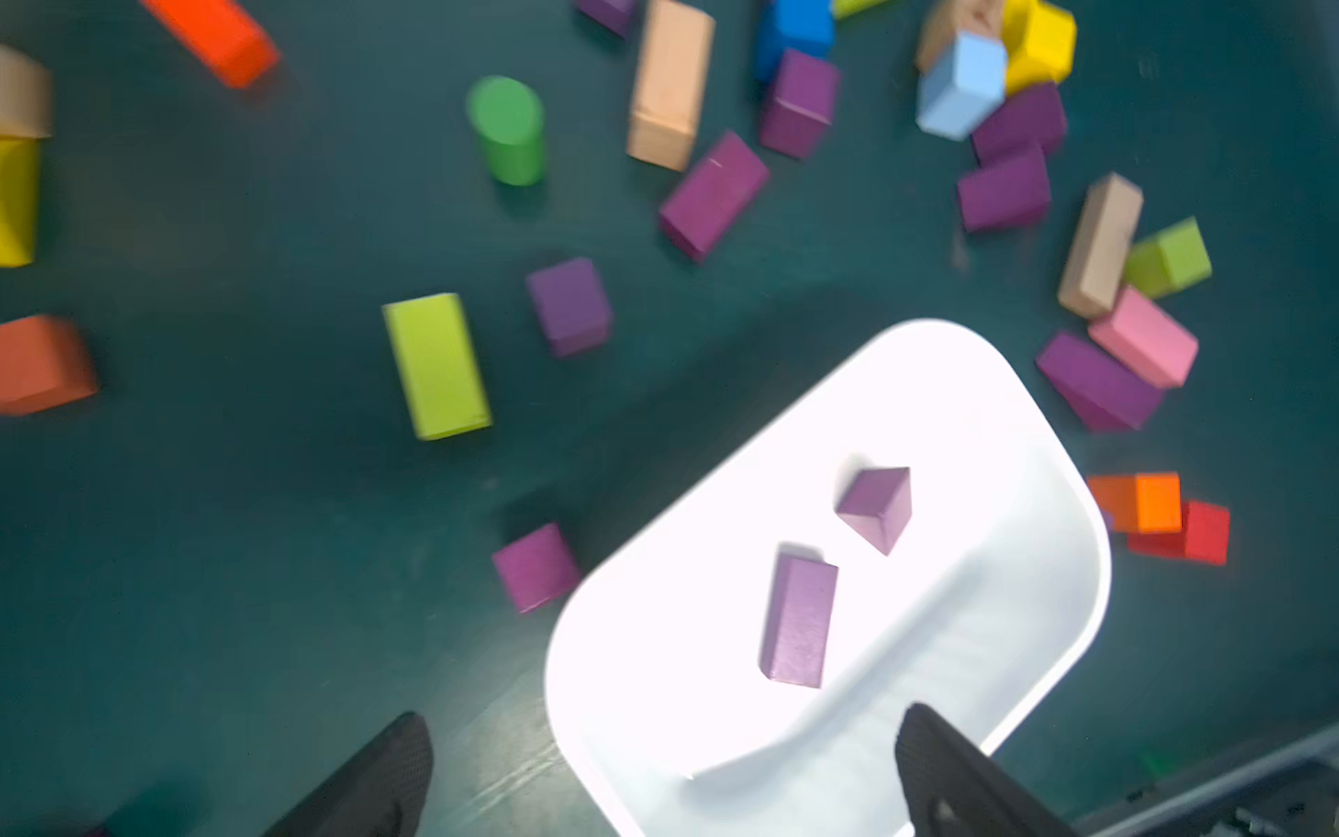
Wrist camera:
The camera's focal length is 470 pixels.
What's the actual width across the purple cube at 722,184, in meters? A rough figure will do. 0.03 metres.
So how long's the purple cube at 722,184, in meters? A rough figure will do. 0.06 metres.
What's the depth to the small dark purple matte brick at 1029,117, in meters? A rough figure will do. 0.27 metres.
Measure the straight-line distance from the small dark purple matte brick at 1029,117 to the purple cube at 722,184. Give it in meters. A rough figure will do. 0.19 metres.
